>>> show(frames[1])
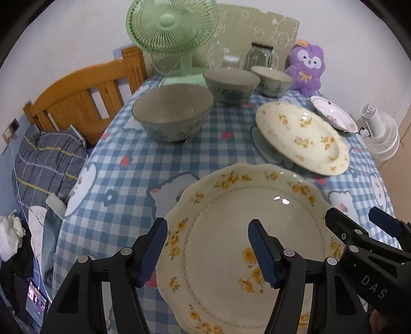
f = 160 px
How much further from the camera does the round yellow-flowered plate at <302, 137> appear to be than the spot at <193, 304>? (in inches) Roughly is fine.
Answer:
6 in.
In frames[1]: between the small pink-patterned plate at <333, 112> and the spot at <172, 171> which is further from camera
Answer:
The small pink-patterned plate at <333, 112>.
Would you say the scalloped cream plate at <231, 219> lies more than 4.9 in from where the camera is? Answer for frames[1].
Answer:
Yes.
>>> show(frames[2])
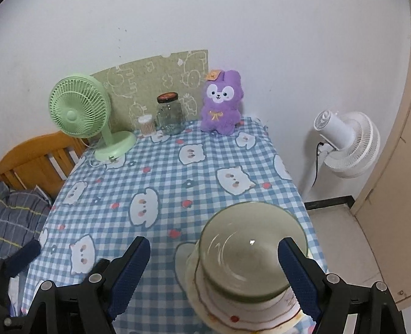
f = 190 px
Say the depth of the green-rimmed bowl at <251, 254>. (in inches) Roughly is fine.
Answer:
8 in.
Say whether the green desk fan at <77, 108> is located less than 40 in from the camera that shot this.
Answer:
Yes.
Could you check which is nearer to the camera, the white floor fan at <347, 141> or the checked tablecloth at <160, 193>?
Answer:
The checked tablecloth.
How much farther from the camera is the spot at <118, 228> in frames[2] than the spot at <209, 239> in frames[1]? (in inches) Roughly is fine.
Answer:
8 in.
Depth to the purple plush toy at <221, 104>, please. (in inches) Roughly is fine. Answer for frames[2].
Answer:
23 in.
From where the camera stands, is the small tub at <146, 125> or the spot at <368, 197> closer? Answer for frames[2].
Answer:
The small tub at <146, 125>.
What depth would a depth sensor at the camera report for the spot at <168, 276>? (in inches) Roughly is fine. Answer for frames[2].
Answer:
11 in.
